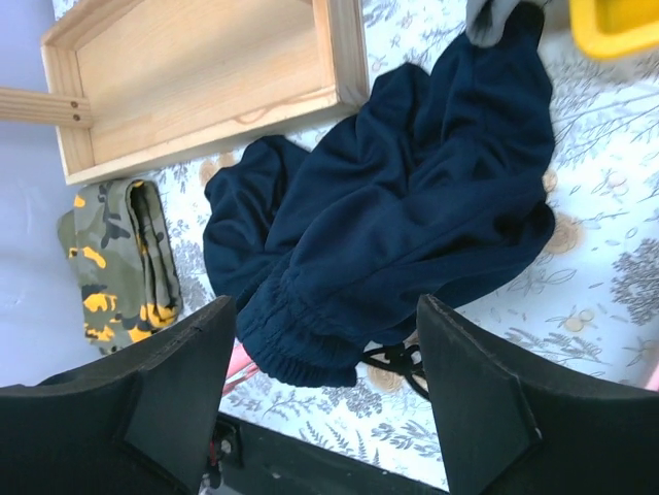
Tell me how far into the scene pixel (x=310, y=275) sits, measured from the camera. Tell me briefly.
Its depth is about 18.6 centimetres.
Estimate the distance from the camera to pixel (x=290, y=242). Tell me briefly.
Somewhere near 39.8 centimetres.
Depth reading at pixel (x=49, y=383)? Tell me briefly.
Depth: 7.1 centimetres.
How far apart, point to point, are pixel (x=478, y=235) and pixel (x=310, y=275)? Tell me briefly.
I'd say 8.7 centimetres.
From the viewpoint of this shot, is pixel (x=407, y=384) under 30 centimetres away? (Y/N)
N
Can you tell how far pixel (x=478, y=235) is from the camera? Tell me briefly.
Roughly 20.2 centimetres from the viewpoint.
which of pixel (x=236, y=79) and pixel (x=47, y=304) does the camera see from farther away
Tell me briefly.
Pixel (x=47, y=304), by depth.
